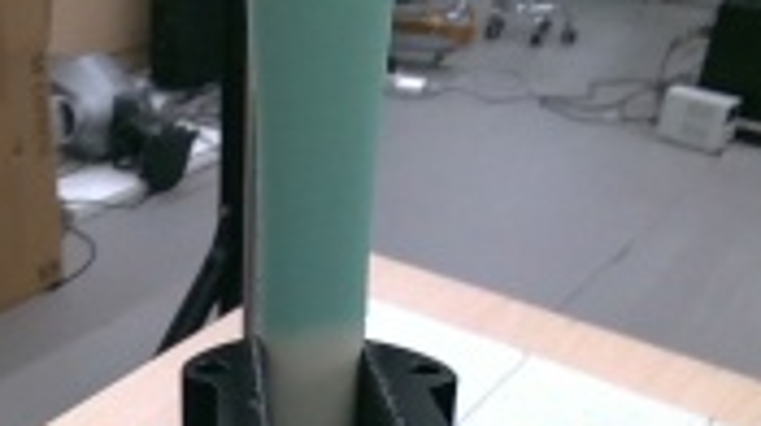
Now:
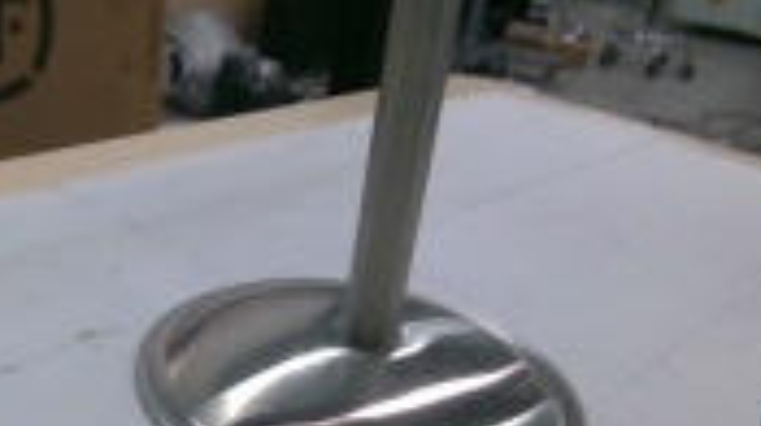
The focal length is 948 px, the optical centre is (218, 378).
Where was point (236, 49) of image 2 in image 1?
[126, 90]
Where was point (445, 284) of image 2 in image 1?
out of view
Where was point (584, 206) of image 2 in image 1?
out of view
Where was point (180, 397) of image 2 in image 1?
out of view
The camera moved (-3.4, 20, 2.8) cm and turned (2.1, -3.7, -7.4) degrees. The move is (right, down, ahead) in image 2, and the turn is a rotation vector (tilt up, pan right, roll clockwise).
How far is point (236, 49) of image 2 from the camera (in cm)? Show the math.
Same point in image 1: (126, 90)
Lens distortion: small
Without the rotation = (126, 90) rotated by (-2.1, 3.7, 7.4) degrees = (223, 123)
Parallax in y = 123 − 49 = 74 px
Pixels from centre = 123 − 378 = -255 px
Depth = (focal length × move down − pixels from centre × move ahead) / parallax = (948 × 20 − (-255) × 2.8) / 74 = (18960 − (-714)) / 74 = 19674 / 74 = 265.9 cm
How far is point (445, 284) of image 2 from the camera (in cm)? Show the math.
Same point in image 1: out of view, so can't triangulate
Depth ≈ 40.2 cm
